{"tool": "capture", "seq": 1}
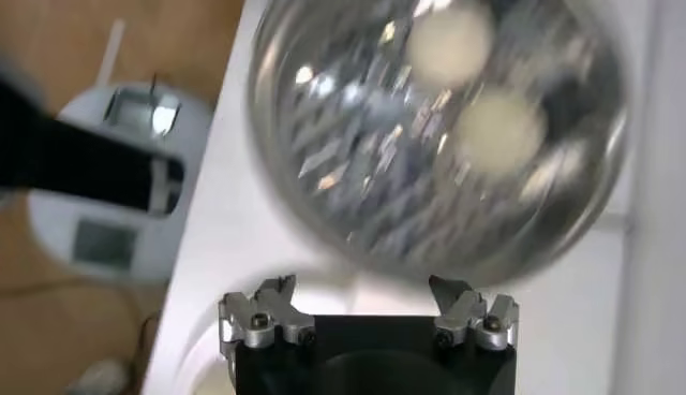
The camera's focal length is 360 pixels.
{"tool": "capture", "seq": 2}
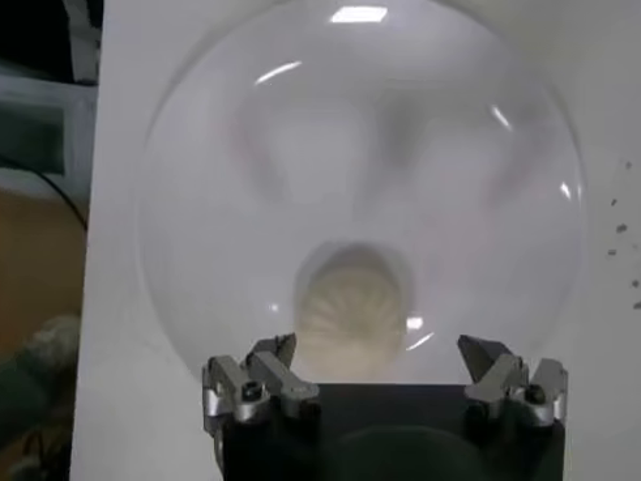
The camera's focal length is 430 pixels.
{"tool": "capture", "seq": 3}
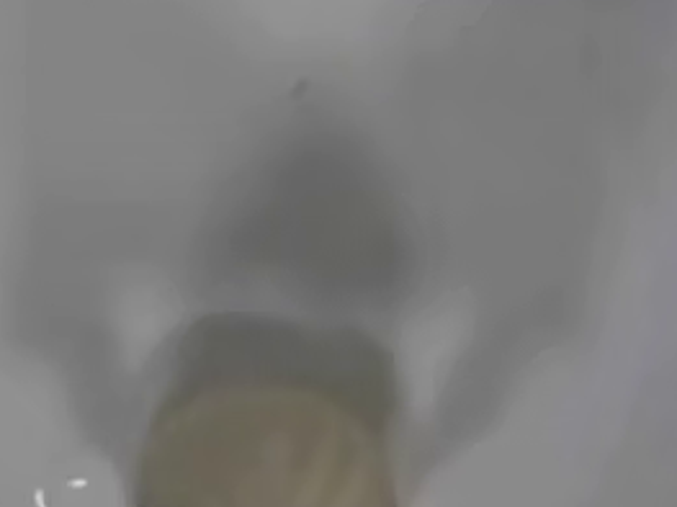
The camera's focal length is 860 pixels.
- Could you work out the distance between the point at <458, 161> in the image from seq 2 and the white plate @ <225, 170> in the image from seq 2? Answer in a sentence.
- The distance separating the point at <458, 161> in the image from seq 2 and the white plate @ <225, 170> in the image from seq 2 is roughly 0.166 m.
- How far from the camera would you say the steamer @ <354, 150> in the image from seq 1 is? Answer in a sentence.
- By my estimate, the steamer @ <354, 150> in the image from seq 1 is 0.331 m from the camera.
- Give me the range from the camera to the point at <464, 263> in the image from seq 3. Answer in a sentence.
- The distance from the camera to the point at <464, 263> in the image from seq 3 is 0.249 m.
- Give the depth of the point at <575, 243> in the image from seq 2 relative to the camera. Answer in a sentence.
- The camera is separated from the point at <575, 243> in the image from seq 2 by 0.297 m.
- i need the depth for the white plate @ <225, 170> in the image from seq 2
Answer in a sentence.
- The camera depth at the white plate @ <225, 170> in the image from seq 2 is 0.304 m.
